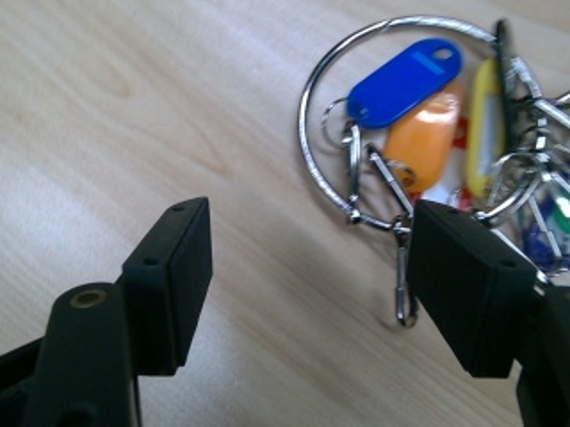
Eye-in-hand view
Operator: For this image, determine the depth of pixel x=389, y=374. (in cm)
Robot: 14 cm
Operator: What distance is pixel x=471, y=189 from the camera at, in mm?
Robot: 134 mm
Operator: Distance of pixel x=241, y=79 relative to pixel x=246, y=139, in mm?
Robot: 24 mm
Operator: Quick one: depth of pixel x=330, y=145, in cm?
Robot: 15 cm
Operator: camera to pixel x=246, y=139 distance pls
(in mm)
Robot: 145 mm
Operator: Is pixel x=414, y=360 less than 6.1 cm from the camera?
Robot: Nope
